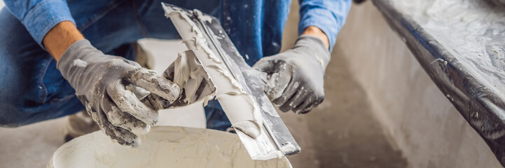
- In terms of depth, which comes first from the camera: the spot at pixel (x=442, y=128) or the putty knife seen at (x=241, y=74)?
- The putty knife seen at (x=241, y=74)
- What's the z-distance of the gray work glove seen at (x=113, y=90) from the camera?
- 941 mm
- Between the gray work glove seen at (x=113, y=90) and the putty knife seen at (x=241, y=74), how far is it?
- 228 mm
